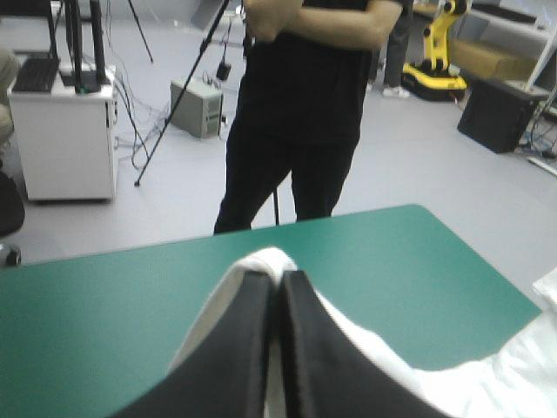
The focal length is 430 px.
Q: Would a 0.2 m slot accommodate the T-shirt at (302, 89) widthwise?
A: no
